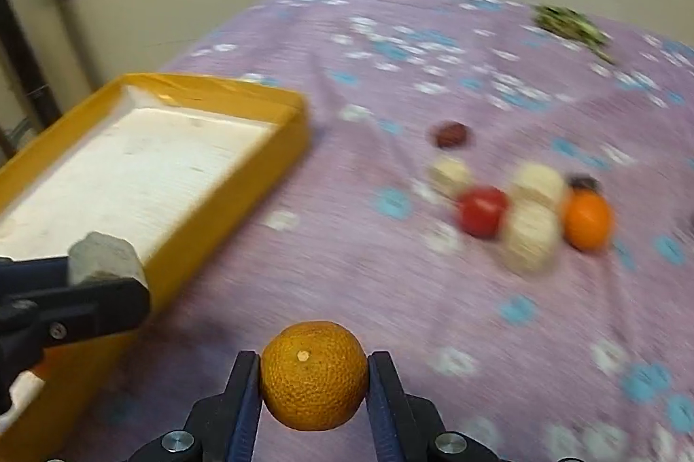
The orange near 313,367 sits 105 mm from the camera.
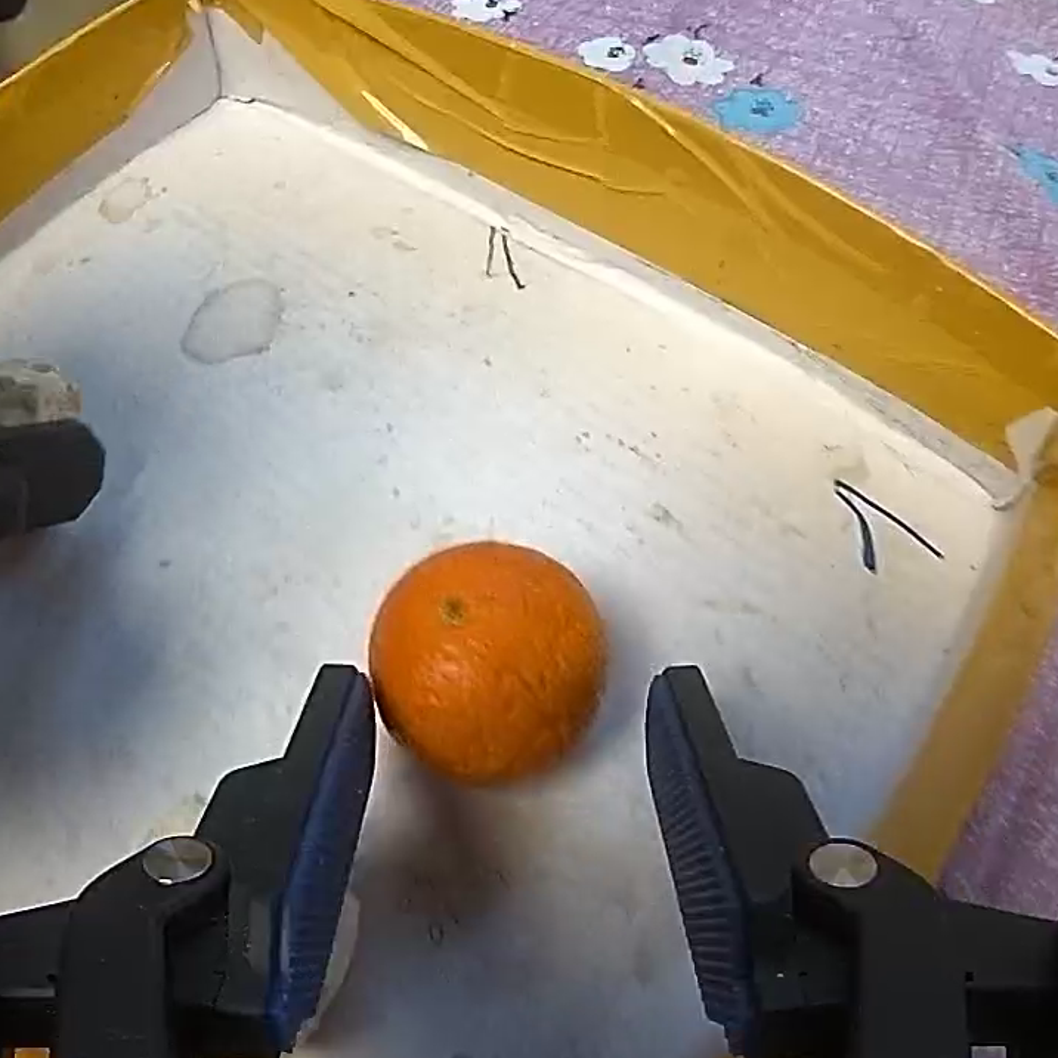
The orange near 488,646 sits 118 mm from the camera.
